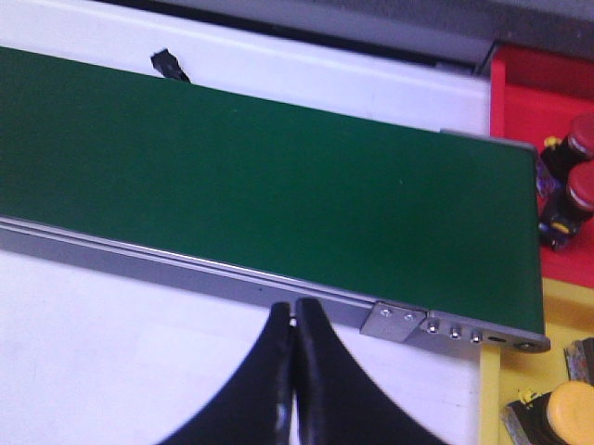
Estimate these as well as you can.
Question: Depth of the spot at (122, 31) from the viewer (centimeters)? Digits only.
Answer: 50.7

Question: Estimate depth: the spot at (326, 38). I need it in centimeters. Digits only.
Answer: 50.8

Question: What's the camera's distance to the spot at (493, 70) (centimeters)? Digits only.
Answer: 46.1

